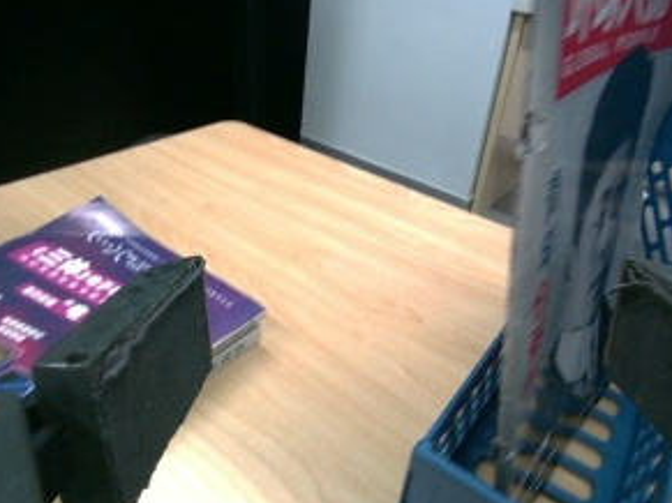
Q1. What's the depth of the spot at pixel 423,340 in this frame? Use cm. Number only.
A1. 36.3

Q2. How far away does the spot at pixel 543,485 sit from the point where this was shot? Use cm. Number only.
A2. 26.7

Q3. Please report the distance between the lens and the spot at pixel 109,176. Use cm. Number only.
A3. 53.8

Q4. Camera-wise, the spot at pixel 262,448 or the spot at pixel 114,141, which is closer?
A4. spot at pixel 262,448

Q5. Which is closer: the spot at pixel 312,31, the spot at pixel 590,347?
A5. spot at pixel 590,347

